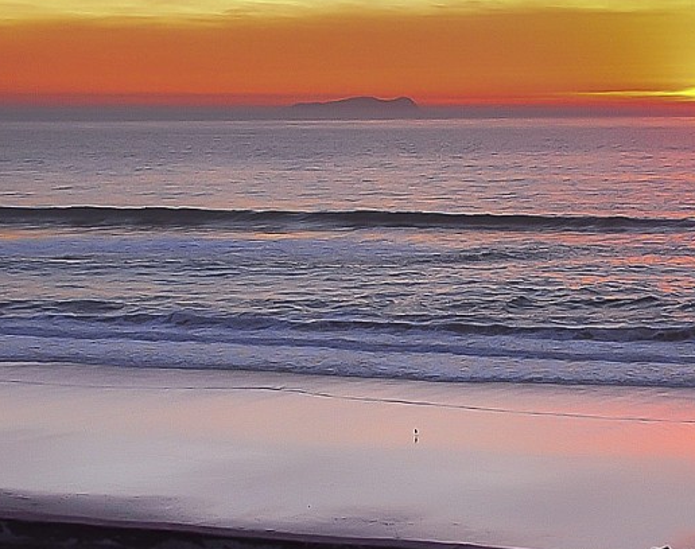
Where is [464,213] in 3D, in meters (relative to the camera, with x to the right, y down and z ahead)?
(3.41, -1.78, 45.38)

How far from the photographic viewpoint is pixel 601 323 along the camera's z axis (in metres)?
21.6

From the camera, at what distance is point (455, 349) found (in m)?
18.3

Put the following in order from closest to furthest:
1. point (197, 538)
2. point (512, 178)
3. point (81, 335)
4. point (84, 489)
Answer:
point (197, 538), point (84, 489), point (81, 335), point (512, 178)

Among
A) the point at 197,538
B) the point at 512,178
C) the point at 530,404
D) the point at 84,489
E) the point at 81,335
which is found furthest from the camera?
the point at 512,178

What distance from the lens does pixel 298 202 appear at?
175 feet

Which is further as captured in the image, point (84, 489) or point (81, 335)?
point (81, 335)

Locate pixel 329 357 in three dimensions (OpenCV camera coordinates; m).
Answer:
(-0.20, 0.92, 17.17)

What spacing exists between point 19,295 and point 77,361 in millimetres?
9232

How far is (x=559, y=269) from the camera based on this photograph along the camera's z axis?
95.8ft

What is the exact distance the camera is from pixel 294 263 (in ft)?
103

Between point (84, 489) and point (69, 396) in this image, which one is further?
point (69, 396)

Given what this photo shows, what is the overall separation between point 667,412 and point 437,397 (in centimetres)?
213

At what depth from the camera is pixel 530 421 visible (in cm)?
1261

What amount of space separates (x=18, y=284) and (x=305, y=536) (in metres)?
21.1

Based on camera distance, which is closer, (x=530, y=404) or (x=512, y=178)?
(x=530, y=404)

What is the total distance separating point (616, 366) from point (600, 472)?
6.59 m

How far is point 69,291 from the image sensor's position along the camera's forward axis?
26322mm

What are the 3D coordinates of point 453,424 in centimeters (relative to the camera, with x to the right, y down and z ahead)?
(86, 122, 1251)

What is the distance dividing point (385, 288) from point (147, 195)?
1317 inches

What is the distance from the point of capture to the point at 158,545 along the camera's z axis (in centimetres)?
743

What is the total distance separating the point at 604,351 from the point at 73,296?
34.0 feet

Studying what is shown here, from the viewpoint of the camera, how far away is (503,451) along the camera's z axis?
11.2 m
